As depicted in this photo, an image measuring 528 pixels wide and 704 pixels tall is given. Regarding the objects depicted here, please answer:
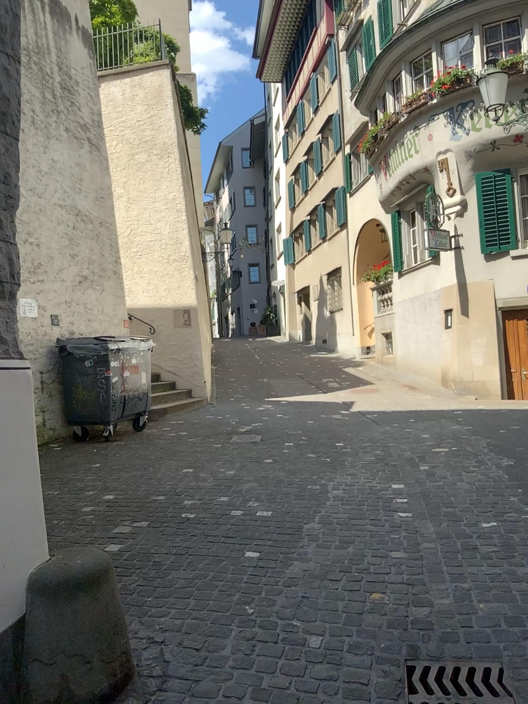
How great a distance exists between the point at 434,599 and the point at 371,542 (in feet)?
2.60

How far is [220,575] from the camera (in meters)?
3.13

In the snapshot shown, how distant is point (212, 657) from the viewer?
2.34 meters

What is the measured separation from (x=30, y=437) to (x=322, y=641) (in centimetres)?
145

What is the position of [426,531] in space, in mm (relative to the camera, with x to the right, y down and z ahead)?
(1019, 1143, 3707)

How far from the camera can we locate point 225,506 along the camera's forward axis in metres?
4.39

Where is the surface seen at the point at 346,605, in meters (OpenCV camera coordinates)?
(0.38, 1.20, 2.76)

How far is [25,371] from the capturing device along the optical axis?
7.04 ft

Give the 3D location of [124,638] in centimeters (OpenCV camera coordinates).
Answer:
(-52, 107, 217)

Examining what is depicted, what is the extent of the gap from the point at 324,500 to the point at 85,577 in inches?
104

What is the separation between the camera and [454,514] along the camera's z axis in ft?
13.1

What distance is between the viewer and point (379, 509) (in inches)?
166

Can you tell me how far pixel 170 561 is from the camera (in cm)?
334

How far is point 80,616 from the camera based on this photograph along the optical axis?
207 centimetres

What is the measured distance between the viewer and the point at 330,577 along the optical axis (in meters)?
3.07
